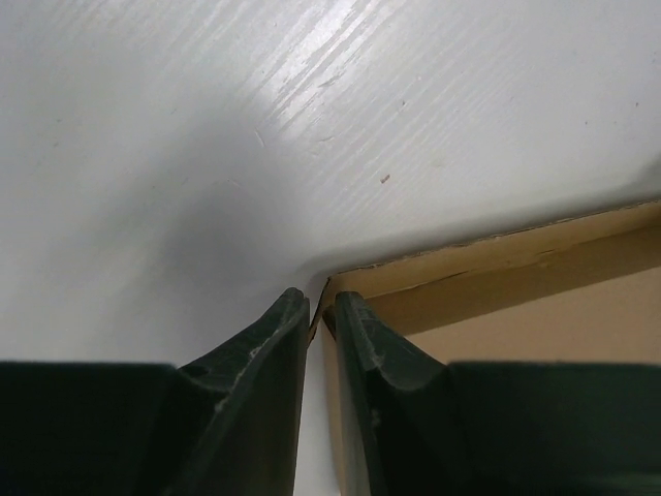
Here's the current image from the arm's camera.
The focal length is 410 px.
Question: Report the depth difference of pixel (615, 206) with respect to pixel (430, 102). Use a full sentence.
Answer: Pixel (615, 206) sits deeper in the scene than pixel (430, 102), by 4.6 centimeters.

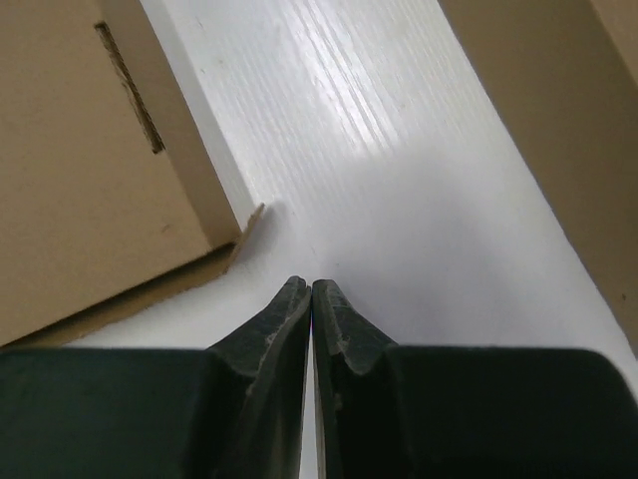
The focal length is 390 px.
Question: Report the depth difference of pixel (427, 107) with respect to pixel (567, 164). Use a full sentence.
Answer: Pixel (427, 107) sits deeper in the scene than pixel (567, 164), by 2.7 centimeters.

